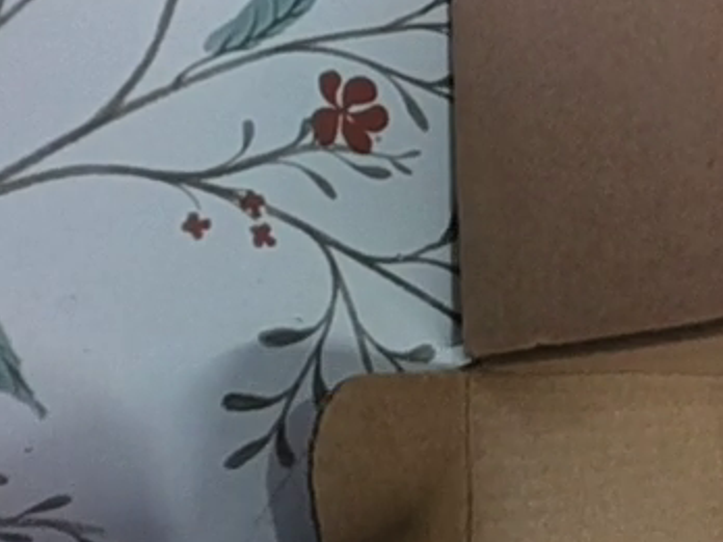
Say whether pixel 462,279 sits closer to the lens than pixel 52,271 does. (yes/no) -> no
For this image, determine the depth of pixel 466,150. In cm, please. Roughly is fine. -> 12
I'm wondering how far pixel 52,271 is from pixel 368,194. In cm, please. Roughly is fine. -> 5
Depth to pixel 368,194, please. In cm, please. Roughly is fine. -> 12
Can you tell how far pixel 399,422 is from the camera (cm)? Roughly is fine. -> 10
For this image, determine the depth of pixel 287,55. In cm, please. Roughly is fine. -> 11
